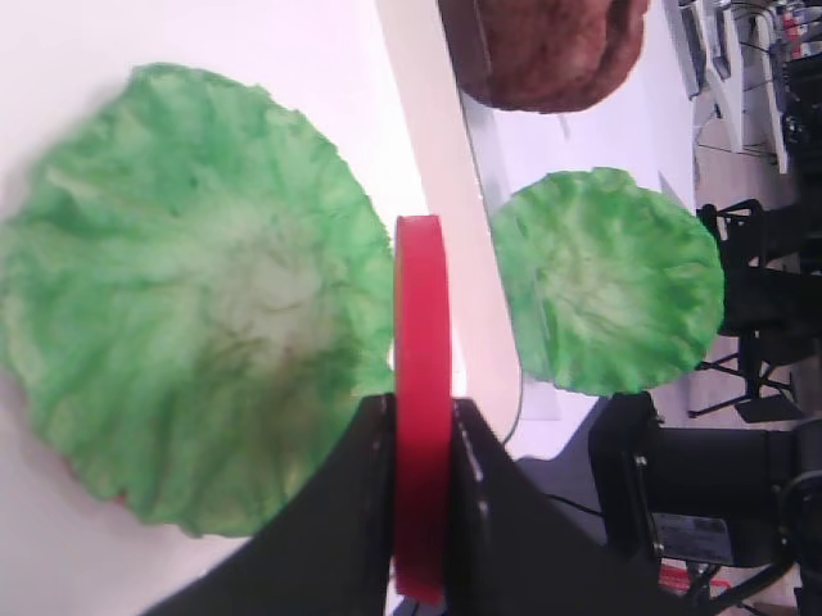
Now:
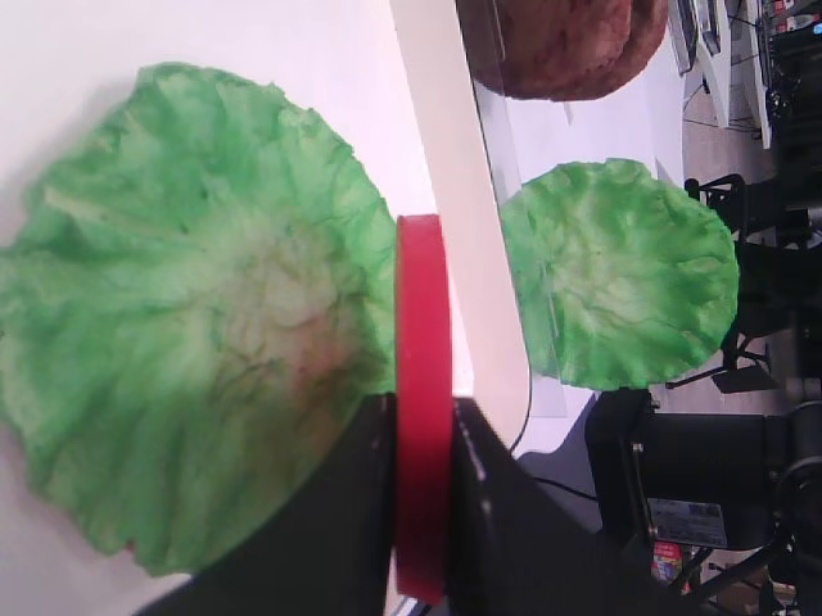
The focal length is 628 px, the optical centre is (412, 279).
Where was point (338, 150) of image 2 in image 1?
[323, 149]
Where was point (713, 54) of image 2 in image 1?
[724, 79]
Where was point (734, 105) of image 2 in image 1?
[747, 130]
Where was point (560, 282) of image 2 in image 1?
[552, 288]
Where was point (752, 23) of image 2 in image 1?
[764, 49]
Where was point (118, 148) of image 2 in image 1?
[113, 136]
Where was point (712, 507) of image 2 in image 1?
[716, 522]
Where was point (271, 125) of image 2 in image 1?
[258, 122]
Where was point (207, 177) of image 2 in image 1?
[196, 167]
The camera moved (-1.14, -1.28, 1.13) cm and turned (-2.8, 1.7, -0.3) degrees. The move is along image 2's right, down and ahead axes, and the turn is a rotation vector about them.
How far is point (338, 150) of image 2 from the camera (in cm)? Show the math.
Same point in image 1: (323, 149)
Lens distortion: small
With the camera's turn undone = (323, 149) rotated by (2.8, -1.7, 0.3) degrees = (304, 115)
Parallax in y = 115 − 150 = -35 px
Pixels from centre = 115 − 279 = -164 px
Depth = (focal length × move down − pixels from centre × move ahead) / parallax = (628 × (-1.28) − (-164) × 1.13) / (-35) = (-803.84 − (-185.32)) / (-35) = -618.52 / (-35) = 17.7 cm
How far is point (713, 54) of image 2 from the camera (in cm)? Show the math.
Same point in image 1: (724, 79)
Lens distortion: small
With the camera's turn undone = (724, 79) rotated by (2.8, -1.7, 0.3) degrees = (707, 49)
Parallax in x = 707 − 713 = -6 px, too small to triangulate
Estimated depth ≈ 146.9 cm
